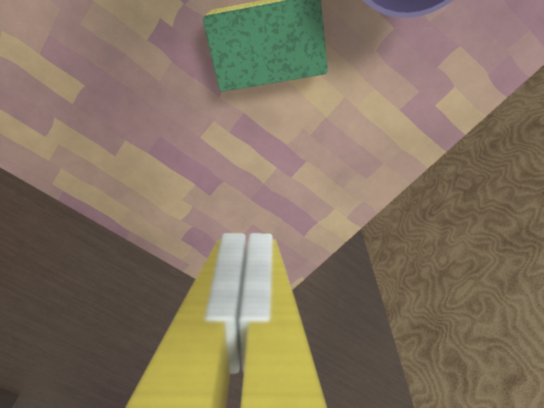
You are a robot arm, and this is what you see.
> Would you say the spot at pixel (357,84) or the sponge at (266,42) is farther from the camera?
The spot at pixel (357,84)
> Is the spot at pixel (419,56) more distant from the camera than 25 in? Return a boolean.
False
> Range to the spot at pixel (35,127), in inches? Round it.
16 in
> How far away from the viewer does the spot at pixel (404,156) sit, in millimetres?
414 mm
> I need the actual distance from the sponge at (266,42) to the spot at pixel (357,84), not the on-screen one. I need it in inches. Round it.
4 in
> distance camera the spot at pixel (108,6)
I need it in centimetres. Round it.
35 cm
